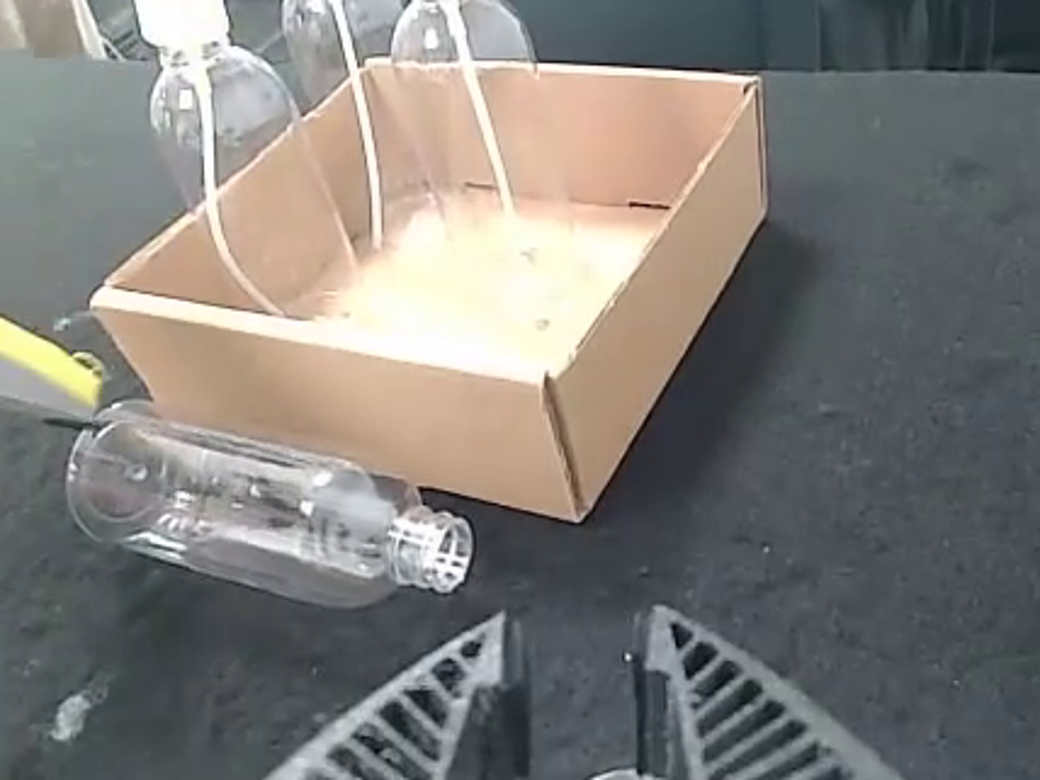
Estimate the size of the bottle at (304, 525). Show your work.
Actual size ≈ 10.5 cm
Opposite edges: (69, 458), (466, 572)
Size in pixels = sqrt((466 - 69)^2 + (572 - 458)^2) = 413 px
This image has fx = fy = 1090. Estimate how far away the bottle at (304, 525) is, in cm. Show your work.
Distance = focal length * actual size / size in pixels = 1090 * 10.5 / 413 = 27.7 cm
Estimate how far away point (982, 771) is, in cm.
21.7
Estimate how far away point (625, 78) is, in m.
0.34
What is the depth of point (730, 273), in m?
0.33
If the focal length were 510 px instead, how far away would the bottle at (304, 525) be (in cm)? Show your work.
Distance = focal length * actual size / size in pixels = 510 * 10.5 / 413 = 13.0 cm
